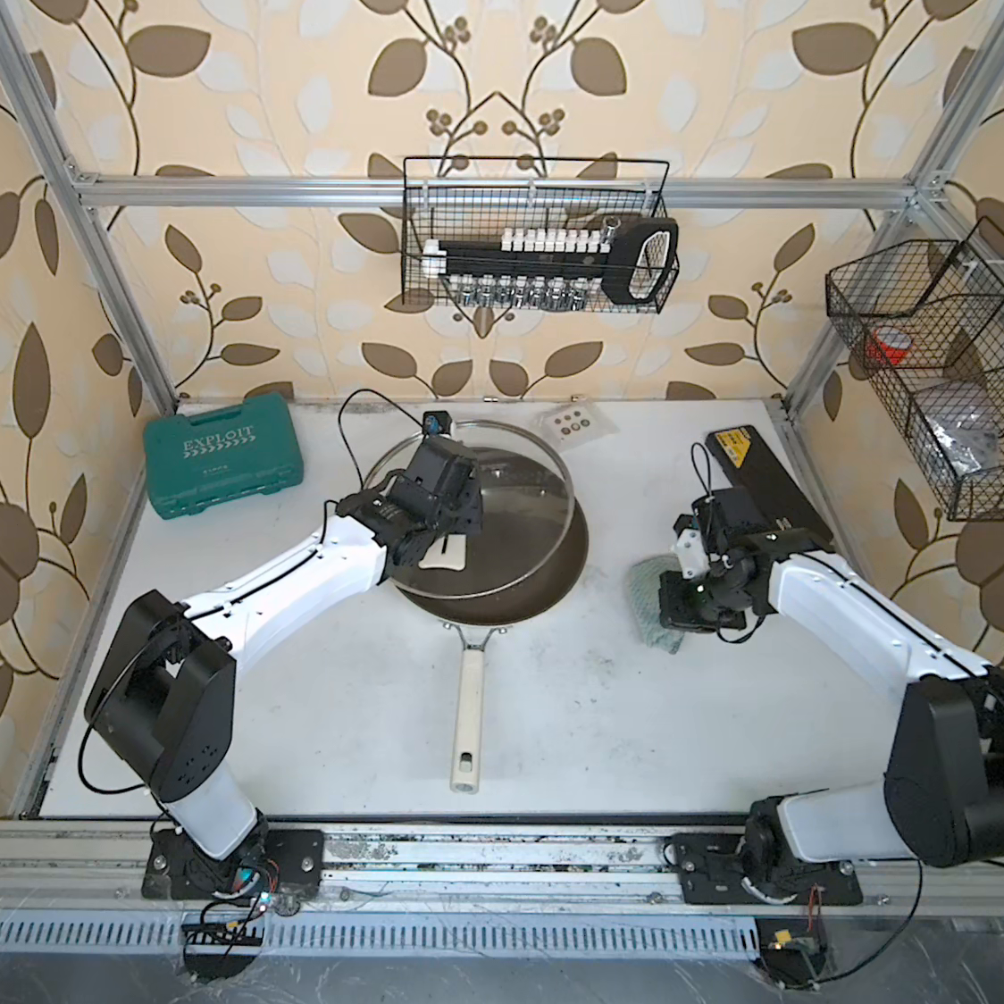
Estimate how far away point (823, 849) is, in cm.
60.0
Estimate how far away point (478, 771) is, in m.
0.712
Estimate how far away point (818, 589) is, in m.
0.571
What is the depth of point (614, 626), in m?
0.946
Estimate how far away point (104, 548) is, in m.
1.076
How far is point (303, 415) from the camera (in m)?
1.228
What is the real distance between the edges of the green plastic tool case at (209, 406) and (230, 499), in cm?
19.3
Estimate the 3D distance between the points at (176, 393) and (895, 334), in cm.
118.0
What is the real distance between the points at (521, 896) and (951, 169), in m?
1.081
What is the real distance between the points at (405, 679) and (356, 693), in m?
0.068
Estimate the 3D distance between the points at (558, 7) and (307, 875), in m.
1.047
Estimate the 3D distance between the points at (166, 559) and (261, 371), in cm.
37.6
